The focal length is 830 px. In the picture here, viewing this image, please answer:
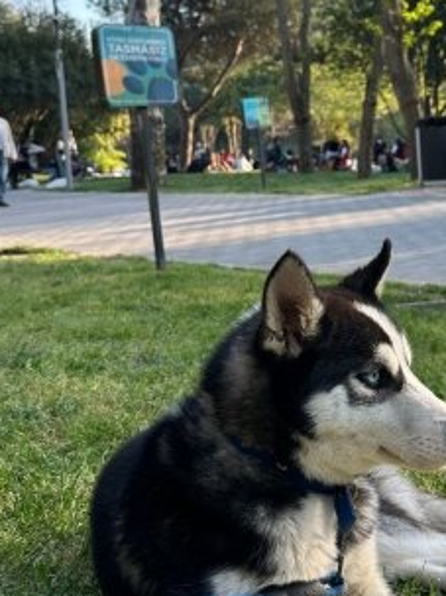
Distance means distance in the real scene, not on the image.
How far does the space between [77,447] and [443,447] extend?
6.99 feet

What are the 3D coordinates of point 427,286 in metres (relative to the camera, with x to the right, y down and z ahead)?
(1.82, -0.10, 7.31)

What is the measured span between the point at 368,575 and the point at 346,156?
37.3 m

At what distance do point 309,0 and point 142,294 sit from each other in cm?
2820

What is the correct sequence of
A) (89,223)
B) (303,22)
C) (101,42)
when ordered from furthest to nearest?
(303,22)
(89,223)
(101,42)

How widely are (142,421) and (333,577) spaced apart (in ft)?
6.65

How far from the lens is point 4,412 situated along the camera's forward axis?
4.45 meters

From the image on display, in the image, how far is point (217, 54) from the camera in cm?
4164

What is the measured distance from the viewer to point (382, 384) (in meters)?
2.23

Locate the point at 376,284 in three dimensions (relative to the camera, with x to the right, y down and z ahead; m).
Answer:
(0.49, -0.04, 2.65)

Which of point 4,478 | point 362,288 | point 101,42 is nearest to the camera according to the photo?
point 362,288

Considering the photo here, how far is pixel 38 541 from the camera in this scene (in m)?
3.01

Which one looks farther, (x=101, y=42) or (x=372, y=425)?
(x=101, y=42)

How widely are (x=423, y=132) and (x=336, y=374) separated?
17.4 meters

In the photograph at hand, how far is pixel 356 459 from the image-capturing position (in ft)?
7.21

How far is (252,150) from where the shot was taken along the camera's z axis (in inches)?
2446

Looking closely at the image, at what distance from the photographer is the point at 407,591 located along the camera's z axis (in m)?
2.54

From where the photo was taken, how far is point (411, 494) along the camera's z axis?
2.84 meters

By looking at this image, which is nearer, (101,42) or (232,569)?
(232,569)

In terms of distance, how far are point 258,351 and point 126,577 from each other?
0.71 meters

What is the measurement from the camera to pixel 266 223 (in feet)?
45.6

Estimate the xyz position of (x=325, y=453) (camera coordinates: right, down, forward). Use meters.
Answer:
(0.27, 0.40, 2.19)

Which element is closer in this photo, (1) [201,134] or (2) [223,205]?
(2) [223,205]
